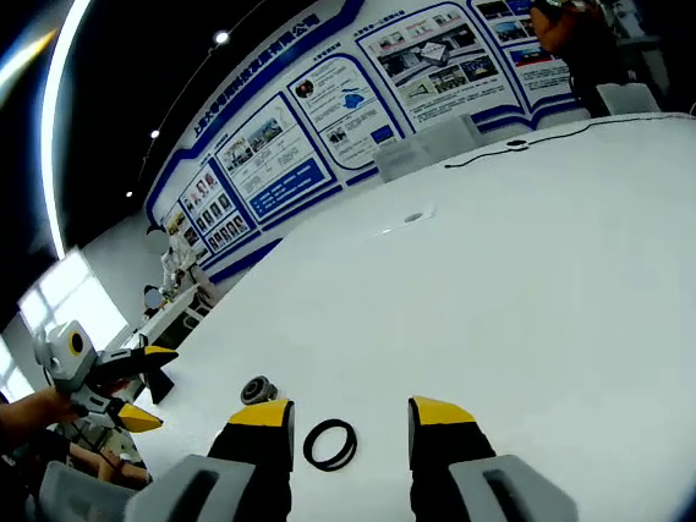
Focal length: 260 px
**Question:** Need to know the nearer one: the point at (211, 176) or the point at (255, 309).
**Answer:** The point at (255, 309).

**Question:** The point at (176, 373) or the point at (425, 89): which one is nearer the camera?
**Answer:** The point at (176, 373).

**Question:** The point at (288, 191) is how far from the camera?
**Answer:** 2.60m.

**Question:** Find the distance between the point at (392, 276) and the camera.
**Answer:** 0.35m.

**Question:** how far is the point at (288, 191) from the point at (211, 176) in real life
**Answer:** 1.12m.

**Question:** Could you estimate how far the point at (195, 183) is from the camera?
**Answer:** 2.89m.

